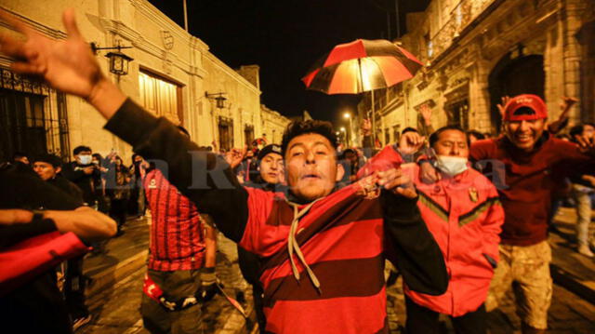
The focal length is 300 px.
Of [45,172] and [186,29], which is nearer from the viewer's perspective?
[45,172]

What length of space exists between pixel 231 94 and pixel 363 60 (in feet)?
52.4

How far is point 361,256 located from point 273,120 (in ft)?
116

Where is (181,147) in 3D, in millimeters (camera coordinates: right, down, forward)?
(-463, -78, 1214)

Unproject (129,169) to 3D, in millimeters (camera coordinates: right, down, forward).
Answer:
(-5355, 89, 9688)

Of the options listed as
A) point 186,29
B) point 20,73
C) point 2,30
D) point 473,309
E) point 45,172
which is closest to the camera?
point 20,73

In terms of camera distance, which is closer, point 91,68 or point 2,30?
point 91,68

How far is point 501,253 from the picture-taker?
10.1 feet

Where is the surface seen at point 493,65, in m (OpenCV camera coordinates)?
(7.85, -4.07, 12.18)

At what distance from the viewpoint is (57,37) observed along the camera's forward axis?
7852mm

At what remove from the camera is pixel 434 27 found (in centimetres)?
1762

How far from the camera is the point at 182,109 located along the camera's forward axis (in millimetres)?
13969

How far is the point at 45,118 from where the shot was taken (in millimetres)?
7867

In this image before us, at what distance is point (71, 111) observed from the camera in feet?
27.5

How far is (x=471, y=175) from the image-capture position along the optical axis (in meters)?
2.73

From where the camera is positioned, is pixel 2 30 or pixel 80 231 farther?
pixel 2 30

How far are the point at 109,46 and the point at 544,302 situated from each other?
11.5m

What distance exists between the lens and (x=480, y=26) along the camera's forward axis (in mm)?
12266

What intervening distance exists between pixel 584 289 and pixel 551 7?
8.04 metres

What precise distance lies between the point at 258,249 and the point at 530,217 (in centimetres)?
281

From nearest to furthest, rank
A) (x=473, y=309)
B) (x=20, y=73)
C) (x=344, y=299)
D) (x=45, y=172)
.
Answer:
(x=20, y=73)
(x=344, y=299)
(x=473, y=309)
(x=45, y=172)

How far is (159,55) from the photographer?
11.9 metres

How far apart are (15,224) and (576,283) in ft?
19.8
